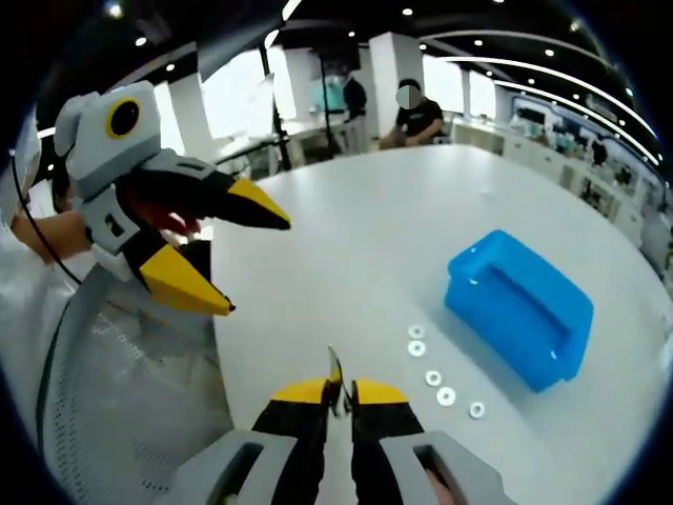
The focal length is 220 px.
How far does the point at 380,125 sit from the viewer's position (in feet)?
10.838

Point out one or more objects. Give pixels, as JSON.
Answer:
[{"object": "tweezers", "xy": [333, 368]}]

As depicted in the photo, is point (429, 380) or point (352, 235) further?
point (352, 235)

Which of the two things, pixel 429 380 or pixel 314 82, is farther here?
pixel 314 82

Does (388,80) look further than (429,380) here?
Yes

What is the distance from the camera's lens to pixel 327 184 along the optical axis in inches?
20.37

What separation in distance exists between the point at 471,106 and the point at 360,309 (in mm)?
5813

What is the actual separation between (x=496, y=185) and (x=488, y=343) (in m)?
0.504

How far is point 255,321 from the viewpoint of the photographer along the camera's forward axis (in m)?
0.237

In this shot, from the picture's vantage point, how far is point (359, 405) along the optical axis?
78mm

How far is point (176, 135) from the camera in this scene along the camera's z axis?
2.582m

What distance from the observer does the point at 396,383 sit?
0.171 metres

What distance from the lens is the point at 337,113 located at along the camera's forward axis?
1525 millimetres

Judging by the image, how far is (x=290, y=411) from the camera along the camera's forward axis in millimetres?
68

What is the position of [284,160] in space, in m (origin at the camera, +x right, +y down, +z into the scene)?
(-0.231, -0.455, 0.835)

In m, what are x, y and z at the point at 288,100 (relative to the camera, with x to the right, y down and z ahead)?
(-0.875, -2.902, 2.955)

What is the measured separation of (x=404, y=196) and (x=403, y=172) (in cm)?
16.8

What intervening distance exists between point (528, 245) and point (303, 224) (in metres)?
0.404
